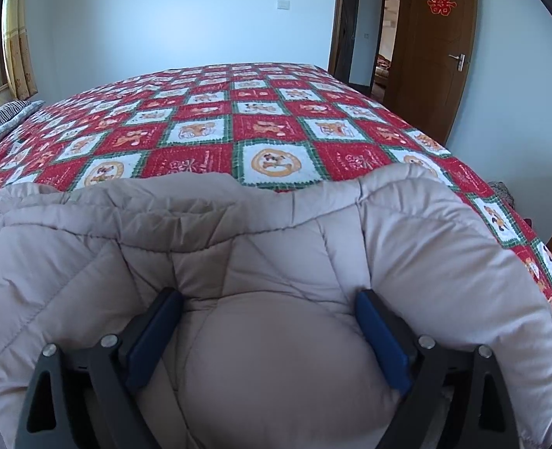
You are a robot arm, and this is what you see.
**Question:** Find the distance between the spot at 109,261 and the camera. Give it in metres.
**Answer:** 0.096 metres

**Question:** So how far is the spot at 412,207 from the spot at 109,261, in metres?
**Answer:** 0.162 metres

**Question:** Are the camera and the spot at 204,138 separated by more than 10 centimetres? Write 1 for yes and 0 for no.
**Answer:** 1

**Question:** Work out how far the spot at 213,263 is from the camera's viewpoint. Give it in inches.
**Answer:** 4.2 inches

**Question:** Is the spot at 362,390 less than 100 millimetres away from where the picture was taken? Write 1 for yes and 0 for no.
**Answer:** 1

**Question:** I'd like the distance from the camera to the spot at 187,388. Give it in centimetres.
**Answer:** 7.0 centimetres

